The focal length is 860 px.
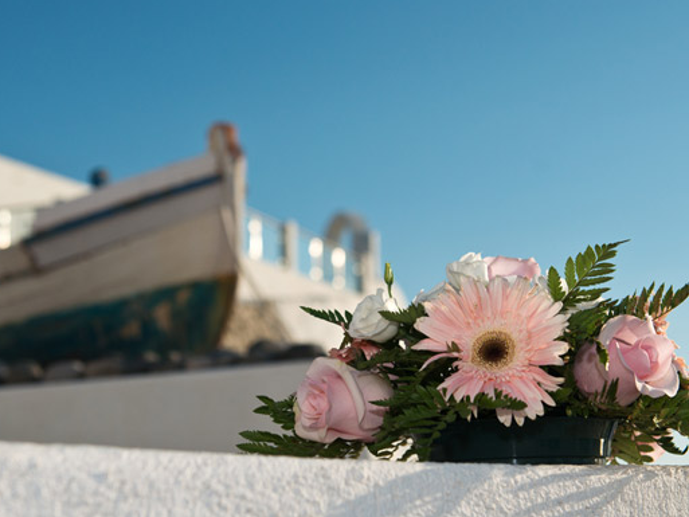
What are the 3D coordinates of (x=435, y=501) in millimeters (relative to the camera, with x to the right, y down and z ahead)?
(89, 238, 849)

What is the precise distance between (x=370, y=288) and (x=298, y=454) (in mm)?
12627

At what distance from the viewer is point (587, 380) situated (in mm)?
1132

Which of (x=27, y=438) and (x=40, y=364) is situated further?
(x=40, y=364)

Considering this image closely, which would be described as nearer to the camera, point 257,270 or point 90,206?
point 90,206

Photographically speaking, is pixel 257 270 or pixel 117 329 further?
pixel 257 270

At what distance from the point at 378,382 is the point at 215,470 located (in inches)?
20.1

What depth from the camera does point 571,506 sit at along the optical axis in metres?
0.99

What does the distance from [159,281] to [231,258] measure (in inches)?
22.8

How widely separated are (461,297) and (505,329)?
67mm

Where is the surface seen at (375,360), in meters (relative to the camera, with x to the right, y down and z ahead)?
(0.04, 0.14, 1.15)

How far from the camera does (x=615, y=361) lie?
1.10m

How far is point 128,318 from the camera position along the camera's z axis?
6527 mm

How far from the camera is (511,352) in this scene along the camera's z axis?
3.47 ft

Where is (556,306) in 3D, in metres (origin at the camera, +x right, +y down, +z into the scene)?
(0.26, 0.06, 1.06)

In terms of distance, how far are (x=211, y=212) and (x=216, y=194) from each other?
147 mm

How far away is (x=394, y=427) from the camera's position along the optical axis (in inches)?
43.1

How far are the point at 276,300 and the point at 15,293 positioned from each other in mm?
4174

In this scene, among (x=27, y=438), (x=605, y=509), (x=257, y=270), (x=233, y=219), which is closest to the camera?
(x=605, y=509)

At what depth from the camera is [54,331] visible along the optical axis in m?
6.60

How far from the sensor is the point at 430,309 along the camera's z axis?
1.10 metres

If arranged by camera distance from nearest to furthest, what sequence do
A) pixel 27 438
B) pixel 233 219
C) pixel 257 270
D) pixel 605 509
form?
1. pixel 605 509
2. pixel 27 438
3. pixel 233 219
4. pixel 257 270

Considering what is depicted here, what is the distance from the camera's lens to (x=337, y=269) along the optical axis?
13.1 m
